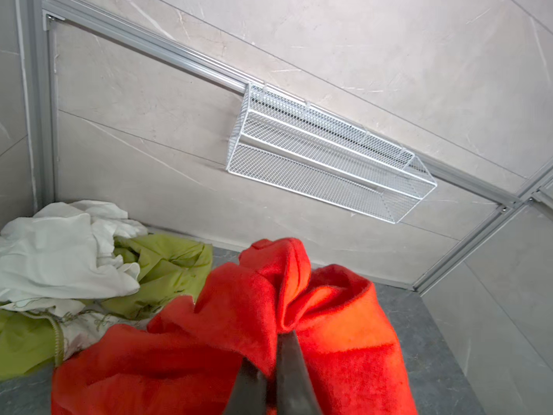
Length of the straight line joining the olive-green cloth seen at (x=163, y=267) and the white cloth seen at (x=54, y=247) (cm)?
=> 17.0 cm
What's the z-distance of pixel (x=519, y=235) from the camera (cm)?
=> 78.0 cm
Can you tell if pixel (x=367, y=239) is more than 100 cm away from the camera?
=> No
